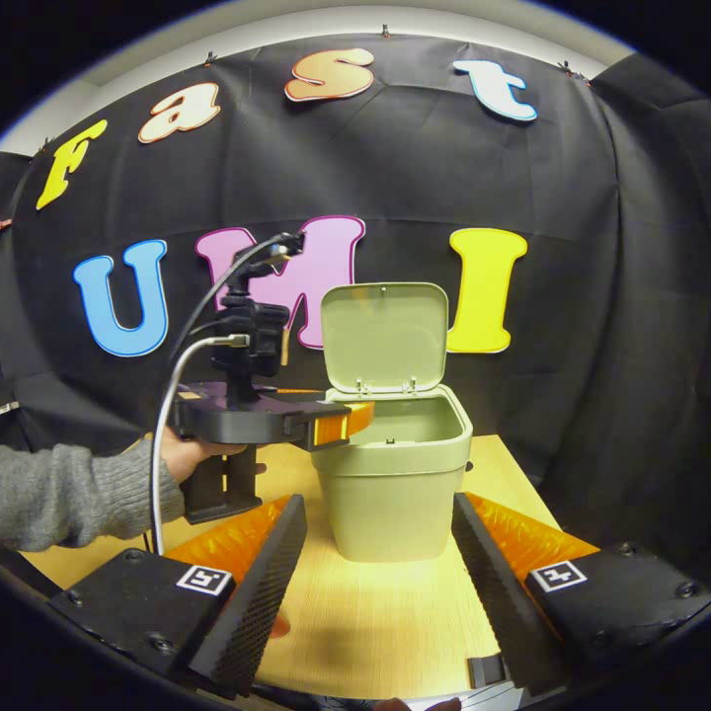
The lid or the bin, which one's closer?
Answer:
the bin
27 centimetres wide hole, the lid pass or not
(yes/no)
Answer:
yes
I need the actual distance from the bin at pixel [390, 477] to the lid at pixel [386, 319], not the on-screen one. (Unit: cm)
Answer:
25.4 centimetres
